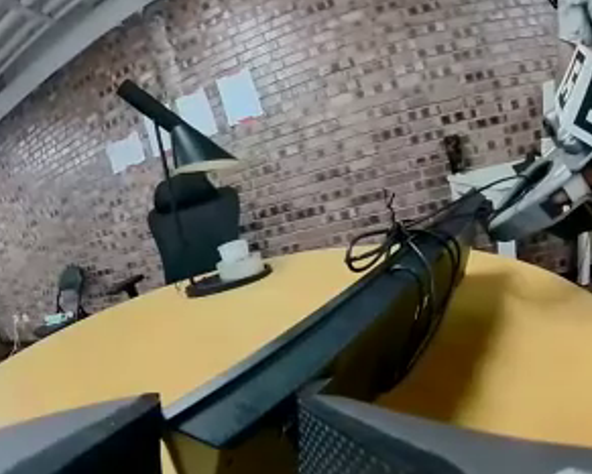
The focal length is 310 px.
how far is the surface at 153,141 from the surface at 450,31 in real life 6.2 feet
how far is the surface at 33,15 from the surface at 167,112 in real life 6.5 feet
how far is the surface at 31,141 from the surface at 5,263 in real life 4.8 feet
Give me the depth of the surface at 33,15. 4.3 feet
What's the depth to the surface at 5,263? 7.8 feet
Is the surface at 450,31 more in the foreground than the surface at 167,112? no
Along the viewing direction, how far away is the surface at 153,141? 6.1 feet
